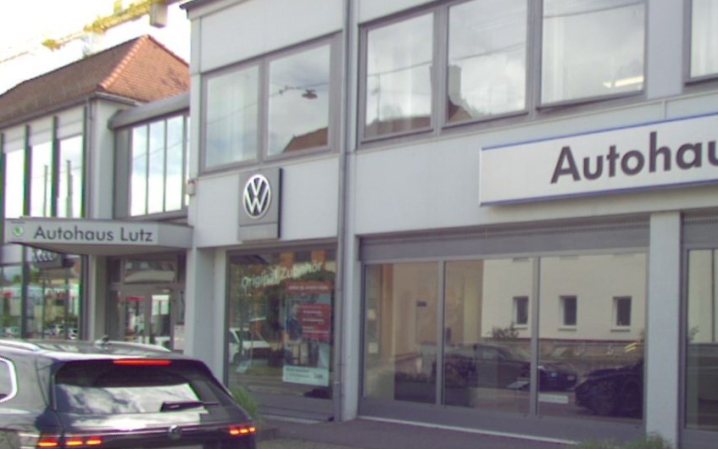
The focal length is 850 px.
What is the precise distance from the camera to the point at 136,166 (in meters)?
19.2

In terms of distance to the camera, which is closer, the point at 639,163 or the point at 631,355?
the point at 639,163

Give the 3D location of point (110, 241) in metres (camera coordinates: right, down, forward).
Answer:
(-5.41, 0.41, 19.04)

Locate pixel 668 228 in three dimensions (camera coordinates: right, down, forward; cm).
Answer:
(364, 5, 975)

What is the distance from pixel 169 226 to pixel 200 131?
6.22 ft

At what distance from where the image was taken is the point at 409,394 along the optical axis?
1244cm

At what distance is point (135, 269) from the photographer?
18176 mm

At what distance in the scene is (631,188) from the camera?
1005 centimetres

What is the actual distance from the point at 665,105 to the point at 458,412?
4840 millimetres

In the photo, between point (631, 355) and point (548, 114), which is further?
point (631, 355)

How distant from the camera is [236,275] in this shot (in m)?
16.5

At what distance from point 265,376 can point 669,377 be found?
625 centimetres

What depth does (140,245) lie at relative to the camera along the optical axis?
65.4 ft

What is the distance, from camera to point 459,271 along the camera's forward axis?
59.4 ft

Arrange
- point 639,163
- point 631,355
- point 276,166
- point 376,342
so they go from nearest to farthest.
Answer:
1. point 639,163
2. point 376,342
3. point 276,166
4. point 631,355

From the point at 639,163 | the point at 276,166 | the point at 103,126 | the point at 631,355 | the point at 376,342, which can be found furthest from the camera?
the point at 631,355

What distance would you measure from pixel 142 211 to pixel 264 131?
2791 mm

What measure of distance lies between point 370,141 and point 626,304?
28.0 feet

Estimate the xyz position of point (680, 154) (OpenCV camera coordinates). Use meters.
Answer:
(3.64, -0.76, 9.45)

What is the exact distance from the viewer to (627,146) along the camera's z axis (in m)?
9.90

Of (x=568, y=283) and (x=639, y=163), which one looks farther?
(x=568, y=283)

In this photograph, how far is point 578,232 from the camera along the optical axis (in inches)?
419

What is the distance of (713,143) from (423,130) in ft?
14.5
